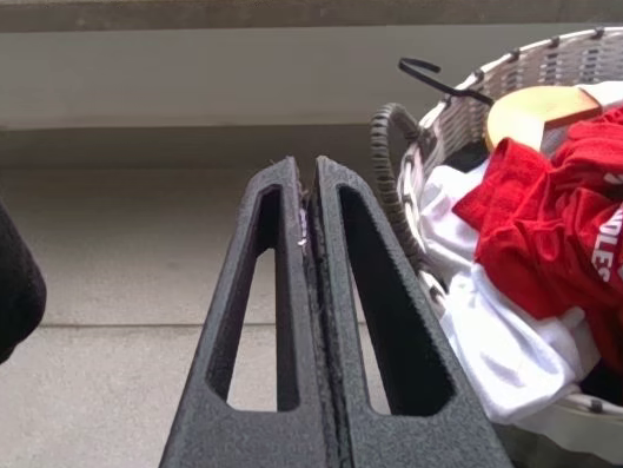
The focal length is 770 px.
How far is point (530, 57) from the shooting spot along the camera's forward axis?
665mm

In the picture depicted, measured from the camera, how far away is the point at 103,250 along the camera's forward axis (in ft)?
3.02

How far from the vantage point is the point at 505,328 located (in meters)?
0.49

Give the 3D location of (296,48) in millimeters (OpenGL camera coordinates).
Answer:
(-20, 206, -850)

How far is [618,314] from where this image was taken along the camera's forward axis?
0.49m

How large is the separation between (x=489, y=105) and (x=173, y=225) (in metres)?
0.45

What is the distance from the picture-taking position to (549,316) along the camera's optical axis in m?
0.49

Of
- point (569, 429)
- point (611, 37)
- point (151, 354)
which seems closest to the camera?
point (569, 429)

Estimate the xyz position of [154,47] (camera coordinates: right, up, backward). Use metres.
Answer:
(-0.176, 0.207, -0.835)

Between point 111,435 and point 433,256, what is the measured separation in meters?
0.42

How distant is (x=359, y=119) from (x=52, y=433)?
506 mm

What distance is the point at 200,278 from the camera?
91.0 cm

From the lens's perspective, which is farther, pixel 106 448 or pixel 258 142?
pixel 258 142

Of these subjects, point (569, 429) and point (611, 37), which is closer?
point (569, 429)

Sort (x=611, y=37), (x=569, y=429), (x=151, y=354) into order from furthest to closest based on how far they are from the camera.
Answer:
(x=151, y=354)
(x=611, y=37)
(x=569, y=429)

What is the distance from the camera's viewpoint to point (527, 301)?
0.49 m

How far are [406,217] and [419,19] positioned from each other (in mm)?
353

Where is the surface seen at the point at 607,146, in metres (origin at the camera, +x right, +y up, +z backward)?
(0.177, 0.053, -0.483)

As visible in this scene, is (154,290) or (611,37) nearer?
(611,37)

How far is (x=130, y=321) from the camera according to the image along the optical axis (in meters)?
0.87

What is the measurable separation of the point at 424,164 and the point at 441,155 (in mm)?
25

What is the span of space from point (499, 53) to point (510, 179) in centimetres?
35.3

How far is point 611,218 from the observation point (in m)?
0.46
